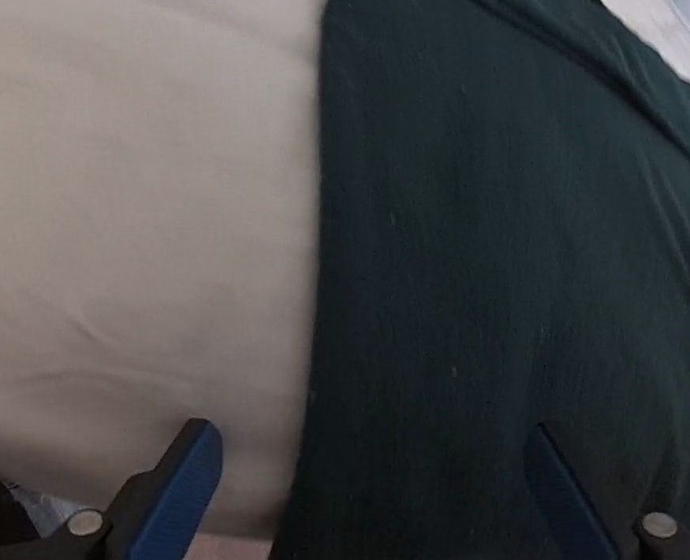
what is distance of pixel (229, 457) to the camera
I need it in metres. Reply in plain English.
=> That's 0.112 m.
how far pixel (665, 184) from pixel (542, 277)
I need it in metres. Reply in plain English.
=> Just about 0.184 m.
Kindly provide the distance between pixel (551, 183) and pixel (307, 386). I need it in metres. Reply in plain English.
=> 0.141 m or so.
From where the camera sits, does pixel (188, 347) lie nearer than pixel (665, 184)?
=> yes
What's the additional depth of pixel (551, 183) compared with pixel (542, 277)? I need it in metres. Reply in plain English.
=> About 0.026 m further away.
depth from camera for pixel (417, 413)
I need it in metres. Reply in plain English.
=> Around 0.136 m.
